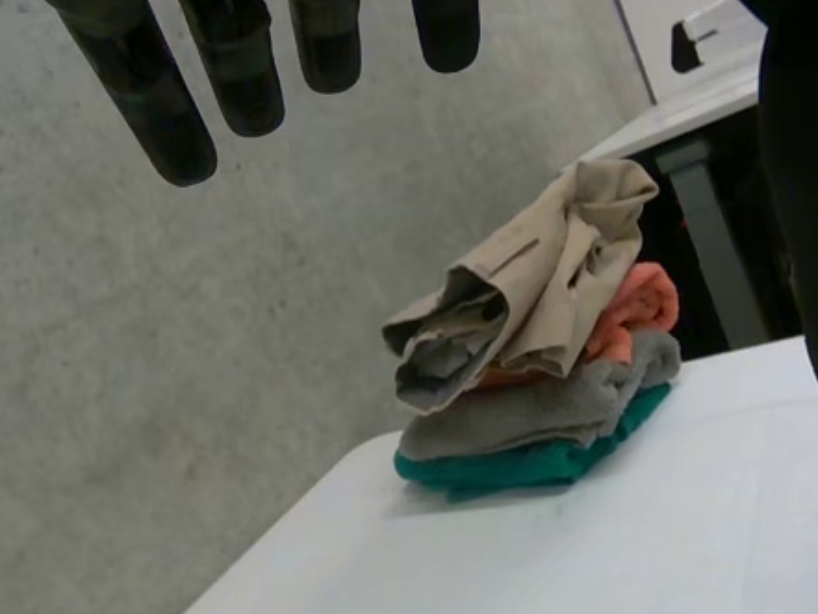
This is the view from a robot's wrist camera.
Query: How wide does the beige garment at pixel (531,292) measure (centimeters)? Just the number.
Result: 11.0
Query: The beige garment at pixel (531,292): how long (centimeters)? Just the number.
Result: 25.7
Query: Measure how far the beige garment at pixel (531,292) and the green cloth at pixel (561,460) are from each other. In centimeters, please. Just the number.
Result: 14.0
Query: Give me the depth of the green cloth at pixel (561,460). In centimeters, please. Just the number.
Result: 57.9
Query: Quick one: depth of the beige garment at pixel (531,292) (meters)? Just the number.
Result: 0.536
